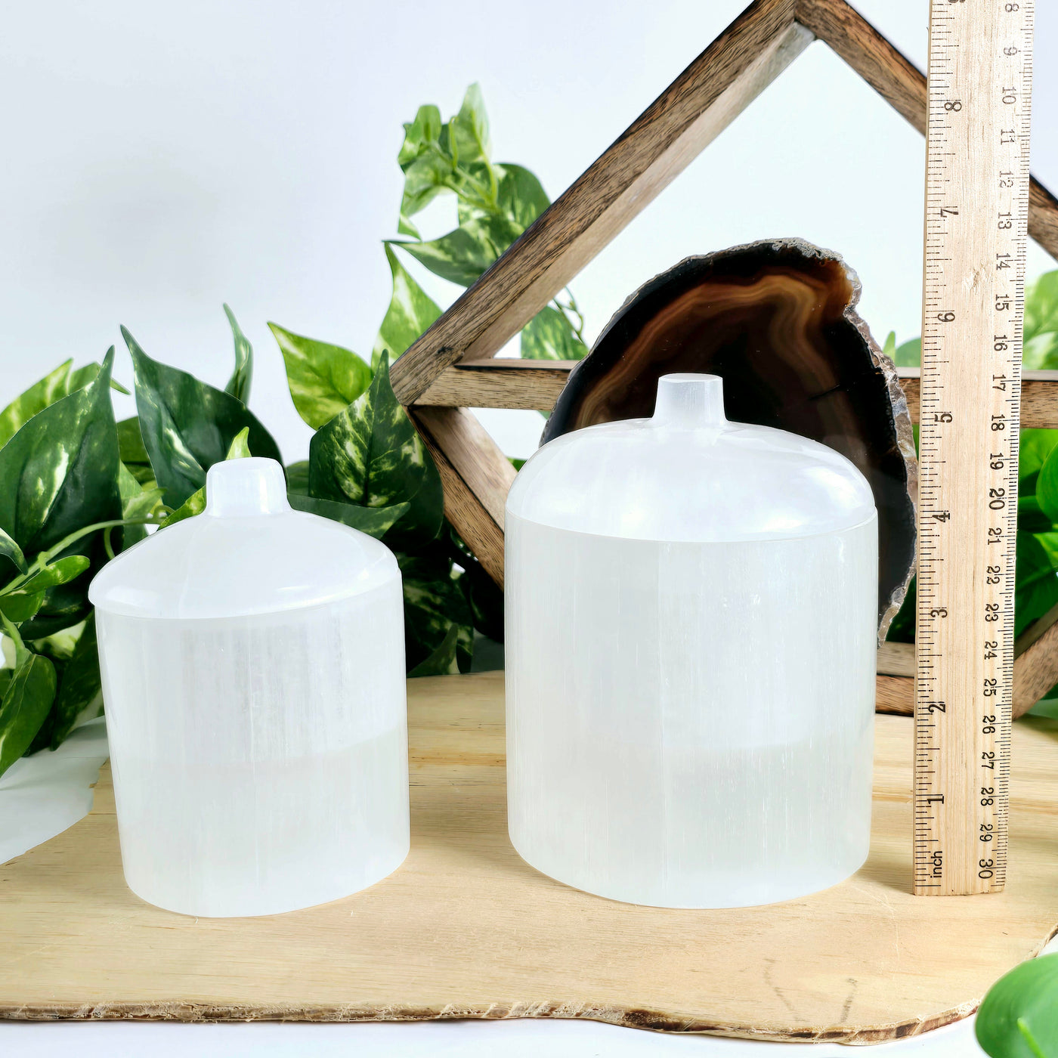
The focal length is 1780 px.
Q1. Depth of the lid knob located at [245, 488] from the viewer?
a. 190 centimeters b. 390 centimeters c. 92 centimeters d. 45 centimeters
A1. d. 45 centimeters

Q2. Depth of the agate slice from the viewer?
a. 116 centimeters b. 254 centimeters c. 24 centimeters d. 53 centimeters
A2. d. 53 centimeters

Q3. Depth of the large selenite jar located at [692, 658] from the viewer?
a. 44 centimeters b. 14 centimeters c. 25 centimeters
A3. a. 44 centimeters

